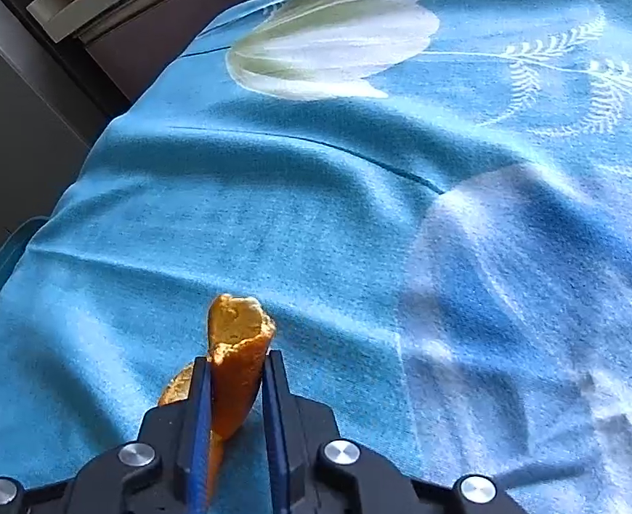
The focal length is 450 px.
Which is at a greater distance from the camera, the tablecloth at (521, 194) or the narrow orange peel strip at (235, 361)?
the tablecloth

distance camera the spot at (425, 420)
109 mm

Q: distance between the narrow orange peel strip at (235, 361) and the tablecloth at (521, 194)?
104 mm

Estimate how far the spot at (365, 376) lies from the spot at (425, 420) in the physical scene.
22 mm

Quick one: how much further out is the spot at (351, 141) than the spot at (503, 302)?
64 mm

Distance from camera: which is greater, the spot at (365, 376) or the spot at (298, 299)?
the spot at (298, 299)

